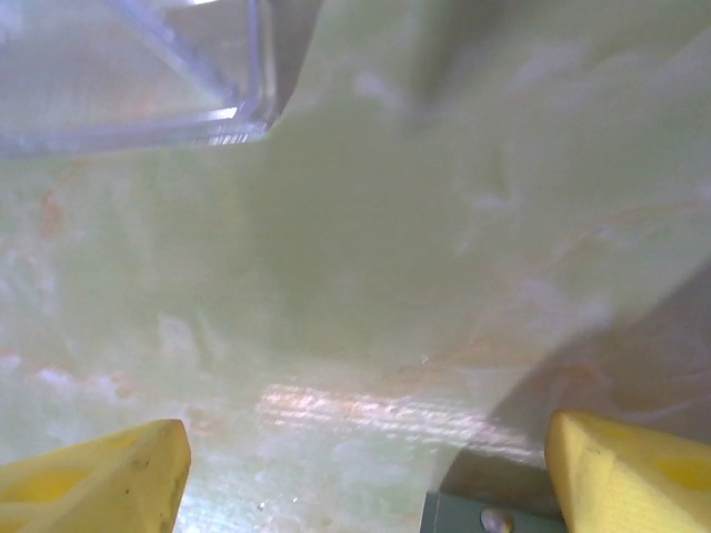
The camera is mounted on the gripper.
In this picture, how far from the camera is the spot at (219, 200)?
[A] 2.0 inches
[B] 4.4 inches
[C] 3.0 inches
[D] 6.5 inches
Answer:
B
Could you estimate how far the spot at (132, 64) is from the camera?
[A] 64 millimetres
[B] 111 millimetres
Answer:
B
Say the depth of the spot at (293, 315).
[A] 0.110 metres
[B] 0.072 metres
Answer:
A
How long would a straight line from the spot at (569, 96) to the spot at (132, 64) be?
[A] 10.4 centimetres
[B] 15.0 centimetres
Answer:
A
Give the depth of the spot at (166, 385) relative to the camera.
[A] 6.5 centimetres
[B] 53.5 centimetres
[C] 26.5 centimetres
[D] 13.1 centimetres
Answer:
D
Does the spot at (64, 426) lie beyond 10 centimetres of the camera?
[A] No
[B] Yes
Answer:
B
